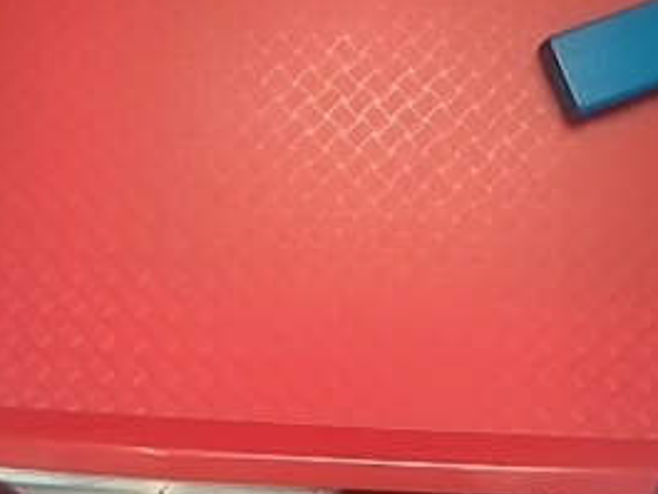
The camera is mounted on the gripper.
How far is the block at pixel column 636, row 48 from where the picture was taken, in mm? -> 302 mm
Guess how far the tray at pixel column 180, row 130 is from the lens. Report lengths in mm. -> 313 mm
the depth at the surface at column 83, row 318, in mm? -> 308 mm
